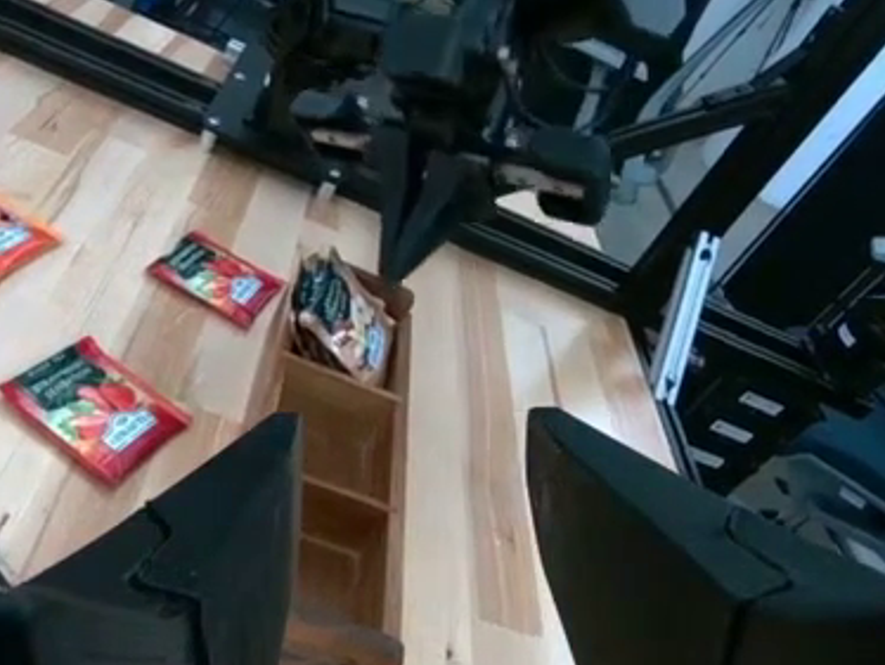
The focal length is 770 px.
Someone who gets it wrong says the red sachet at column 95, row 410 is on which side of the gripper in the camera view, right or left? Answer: Right
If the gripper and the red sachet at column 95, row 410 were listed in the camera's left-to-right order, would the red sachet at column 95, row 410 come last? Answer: No
